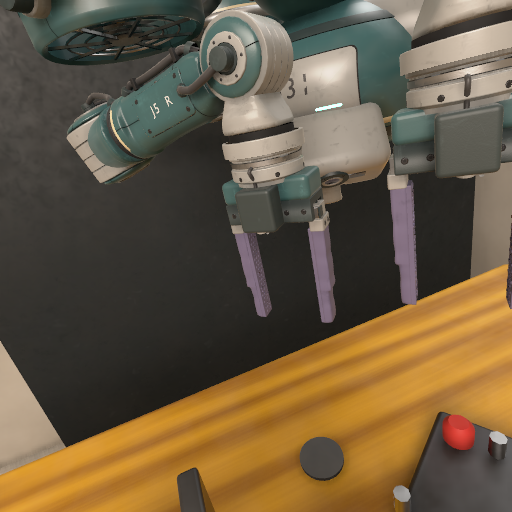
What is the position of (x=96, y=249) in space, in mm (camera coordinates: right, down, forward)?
(-519, -21, 1086)

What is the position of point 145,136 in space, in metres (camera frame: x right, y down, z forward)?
(-0.105, -0.114, 0.318)

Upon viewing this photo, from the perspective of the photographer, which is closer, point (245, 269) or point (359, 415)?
point (245, 269)

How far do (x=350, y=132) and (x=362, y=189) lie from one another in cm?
102.7

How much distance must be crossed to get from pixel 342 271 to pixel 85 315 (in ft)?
3.323

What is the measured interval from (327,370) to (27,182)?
0.981m

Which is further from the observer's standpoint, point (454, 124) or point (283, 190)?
point (283, 190)

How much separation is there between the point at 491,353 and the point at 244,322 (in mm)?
988

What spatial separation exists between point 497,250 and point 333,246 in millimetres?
974

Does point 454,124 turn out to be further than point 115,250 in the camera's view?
No

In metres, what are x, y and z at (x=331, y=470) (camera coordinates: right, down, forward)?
(0.079, 0.226, 0.351)

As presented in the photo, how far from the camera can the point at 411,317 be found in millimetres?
556

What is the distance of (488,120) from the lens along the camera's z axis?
177mm

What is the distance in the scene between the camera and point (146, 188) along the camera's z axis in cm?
107.9

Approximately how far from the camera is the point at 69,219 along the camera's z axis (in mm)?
1033

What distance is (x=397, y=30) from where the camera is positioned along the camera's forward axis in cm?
37.9

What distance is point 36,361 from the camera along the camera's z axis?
3.717 feet

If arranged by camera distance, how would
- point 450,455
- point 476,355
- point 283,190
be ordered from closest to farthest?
point 283,190, point 450,455, point 476,355

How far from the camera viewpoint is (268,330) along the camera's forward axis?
1.412 m

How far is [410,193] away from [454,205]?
154.4 cm

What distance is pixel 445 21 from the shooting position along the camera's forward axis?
0.577ft

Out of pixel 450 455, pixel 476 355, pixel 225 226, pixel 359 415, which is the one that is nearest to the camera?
pixel 450 455

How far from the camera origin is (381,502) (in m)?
0.318
